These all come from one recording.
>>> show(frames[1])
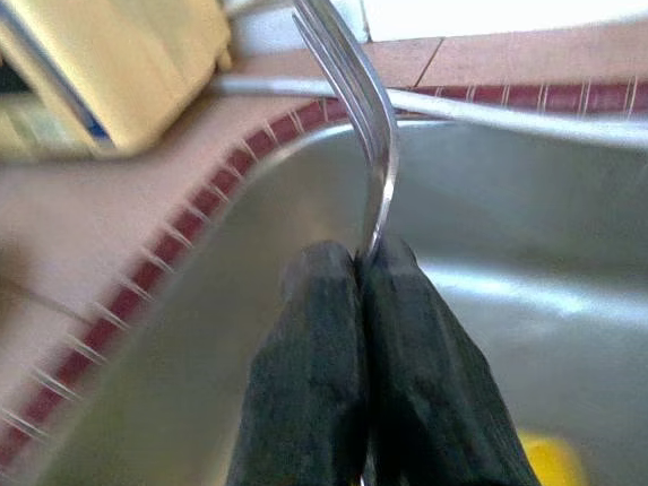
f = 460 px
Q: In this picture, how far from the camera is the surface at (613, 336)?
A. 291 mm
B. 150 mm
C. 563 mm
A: A
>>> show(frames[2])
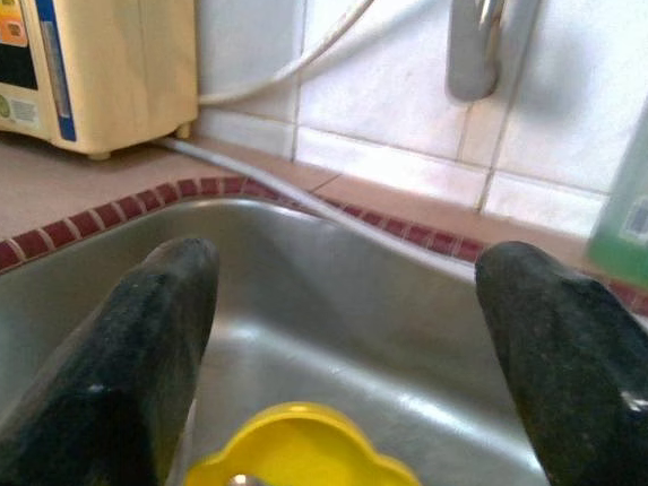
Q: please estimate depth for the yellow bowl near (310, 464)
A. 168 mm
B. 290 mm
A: B
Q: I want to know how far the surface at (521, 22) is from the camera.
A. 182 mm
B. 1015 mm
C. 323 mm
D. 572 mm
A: C
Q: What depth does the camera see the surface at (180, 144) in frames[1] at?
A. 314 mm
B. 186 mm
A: A
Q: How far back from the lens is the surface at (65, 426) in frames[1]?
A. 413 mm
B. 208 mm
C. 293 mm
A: B
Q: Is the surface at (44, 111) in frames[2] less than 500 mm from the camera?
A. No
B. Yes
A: B
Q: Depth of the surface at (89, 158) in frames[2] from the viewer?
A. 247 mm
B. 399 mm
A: B
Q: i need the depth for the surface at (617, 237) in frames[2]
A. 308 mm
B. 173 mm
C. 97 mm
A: A
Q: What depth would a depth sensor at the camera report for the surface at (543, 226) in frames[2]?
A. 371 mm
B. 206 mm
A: A
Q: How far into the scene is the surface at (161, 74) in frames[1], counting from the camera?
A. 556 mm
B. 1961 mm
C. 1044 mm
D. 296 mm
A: D
